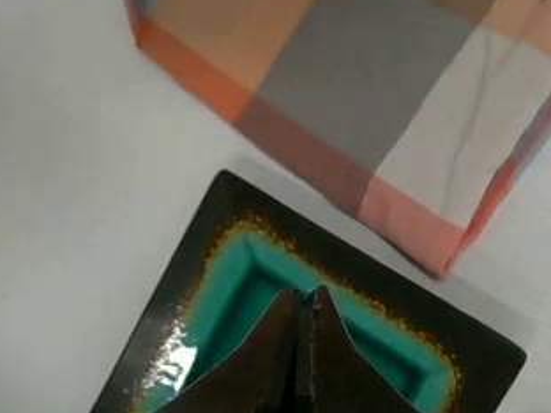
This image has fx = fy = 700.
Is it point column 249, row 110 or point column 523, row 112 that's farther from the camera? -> I'd go with point column 249, row 110.
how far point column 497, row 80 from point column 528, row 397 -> 17.3 cm
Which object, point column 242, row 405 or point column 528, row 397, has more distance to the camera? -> I think point column 528, row 397.
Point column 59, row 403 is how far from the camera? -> Point column 59, row 403 sits about 47.9 cm away.
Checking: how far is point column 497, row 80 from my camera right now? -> The depth is 38.0 cm.
